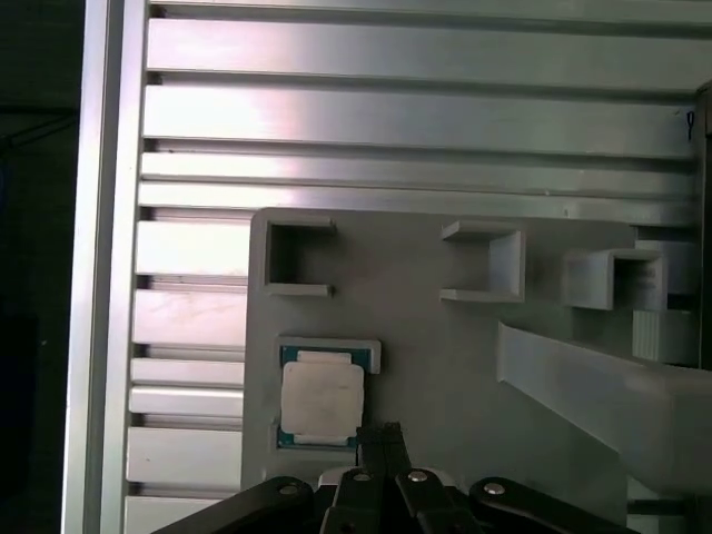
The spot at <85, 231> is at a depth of 256 mm.
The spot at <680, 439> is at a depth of 107 mm.
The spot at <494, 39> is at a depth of 257 mm.
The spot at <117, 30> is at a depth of 260 mm.
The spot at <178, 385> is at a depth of 256 mm.
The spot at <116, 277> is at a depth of 255 mm.
